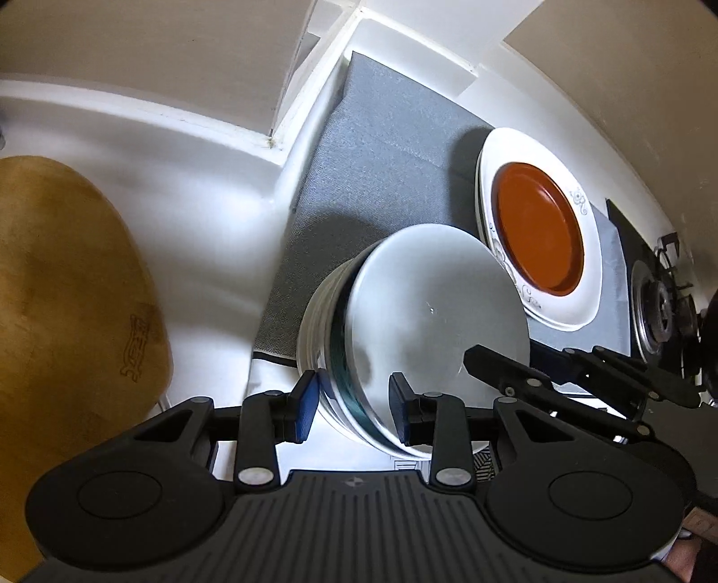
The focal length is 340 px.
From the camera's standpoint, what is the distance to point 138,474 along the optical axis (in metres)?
0.051

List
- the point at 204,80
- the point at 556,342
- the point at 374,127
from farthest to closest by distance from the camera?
1. the point at 556,342
2. the point at 374,127
3. the point at 204,80

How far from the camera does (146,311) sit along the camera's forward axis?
17.6 centimetres

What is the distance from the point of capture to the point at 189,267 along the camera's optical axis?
194mm

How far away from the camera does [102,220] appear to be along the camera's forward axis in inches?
6.54

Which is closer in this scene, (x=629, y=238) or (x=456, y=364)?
(x=456, y=364)

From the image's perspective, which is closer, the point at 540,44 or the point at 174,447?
the point at 174,447

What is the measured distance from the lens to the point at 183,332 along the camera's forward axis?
7.52 inches

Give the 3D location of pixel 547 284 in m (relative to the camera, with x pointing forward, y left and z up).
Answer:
(0.295, -0.192, 0.015)

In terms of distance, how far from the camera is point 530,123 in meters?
0.381

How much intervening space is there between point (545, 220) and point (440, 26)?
23.4 centimetres

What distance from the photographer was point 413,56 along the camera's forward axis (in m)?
0.275

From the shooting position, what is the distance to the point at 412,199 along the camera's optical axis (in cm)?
25.3

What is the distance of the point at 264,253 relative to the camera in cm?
21.5

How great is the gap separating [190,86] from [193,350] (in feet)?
0.507

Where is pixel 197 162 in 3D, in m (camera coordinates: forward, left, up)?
(0.182, 0.100, 0.087)

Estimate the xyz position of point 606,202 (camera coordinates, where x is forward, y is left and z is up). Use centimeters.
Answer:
(43.8, -43.4, 16.6)

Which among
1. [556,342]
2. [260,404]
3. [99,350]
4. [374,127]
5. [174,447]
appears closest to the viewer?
[174,447]

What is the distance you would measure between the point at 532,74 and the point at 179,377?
56.6cm

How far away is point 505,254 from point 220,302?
0.236 metres

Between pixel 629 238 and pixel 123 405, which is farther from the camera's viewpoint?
pixel 629 238

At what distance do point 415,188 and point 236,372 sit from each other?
0.634 feet

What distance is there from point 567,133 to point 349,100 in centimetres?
42.2
